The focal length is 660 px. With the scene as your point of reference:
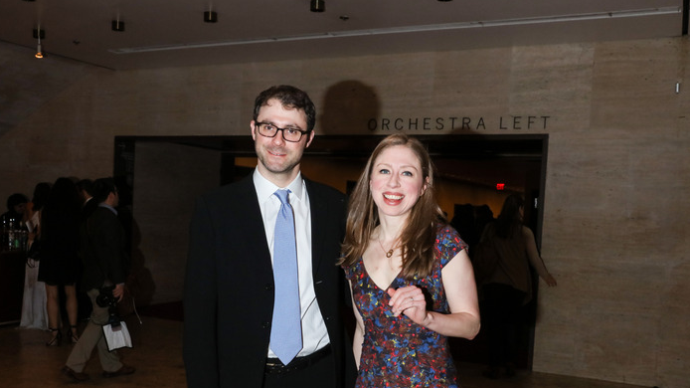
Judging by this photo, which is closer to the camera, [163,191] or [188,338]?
[188,338]

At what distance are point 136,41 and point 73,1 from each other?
1.46 m

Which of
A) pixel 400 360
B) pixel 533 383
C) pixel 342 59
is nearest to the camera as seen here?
pixel 400 360

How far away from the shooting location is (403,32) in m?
6.38

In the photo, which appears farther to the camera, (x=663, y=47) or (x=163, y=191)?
(x=163, y=191)

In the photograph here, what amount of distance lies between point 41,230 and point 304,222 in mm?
5313

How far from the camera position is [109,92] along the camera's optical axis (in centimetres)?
917

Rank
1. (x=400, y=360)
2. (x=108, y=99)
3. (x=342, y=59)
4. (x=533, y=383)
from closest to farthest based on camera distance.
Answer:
(x=400, y=360) → (x=533, y=383) → (x=342, y=59) → (x=108, y=99)

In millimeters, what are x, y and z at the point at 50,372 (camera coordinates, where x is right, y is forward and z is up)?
(-2606, 5893, -1578)

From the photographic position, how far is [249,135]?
814 centimetres

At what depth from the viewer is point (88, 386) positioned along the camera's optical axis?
18.1 feet

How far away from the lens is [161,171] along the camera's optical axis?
968 centimetres

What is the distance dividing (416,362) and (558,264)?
15.6 feet

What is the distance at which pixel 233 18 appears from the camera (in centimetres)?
622

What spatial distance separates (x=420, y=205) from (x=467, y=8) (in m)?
3.70

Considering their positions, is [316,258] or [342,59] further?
[342,59]

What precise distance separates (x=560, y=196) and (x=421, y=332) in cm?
478

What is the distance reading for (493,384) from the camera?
6077 mm

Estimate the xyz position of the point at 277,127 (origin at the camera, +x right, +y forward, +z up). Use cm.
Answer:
(-24, 237, 24)

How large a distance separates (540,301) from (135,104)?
580 centimetres

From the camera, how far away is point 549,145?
660cm

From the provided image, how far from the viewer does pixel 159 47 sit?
7585 millimetres

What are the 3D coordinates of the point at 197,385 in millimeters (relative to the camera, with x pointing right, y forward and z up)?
(-501, 2261, -650)
